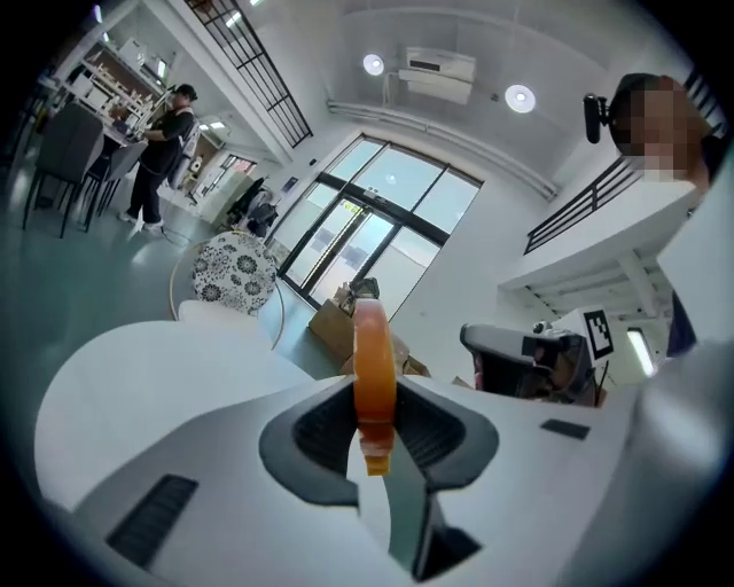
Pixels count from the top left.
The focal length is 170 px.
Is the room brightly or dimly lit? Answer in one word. Brightly
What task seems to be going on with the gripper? Gripping and holding an orange object
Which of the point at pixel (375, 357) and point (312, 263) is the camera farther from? Point (312, 263).
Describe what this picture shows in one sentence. A fisheye view from a gripper shows its dark jaws holding an orange object in a bright, high-ceilinged room with tall windows, while one person stands in the background and another, with a blurred face, is at the right.
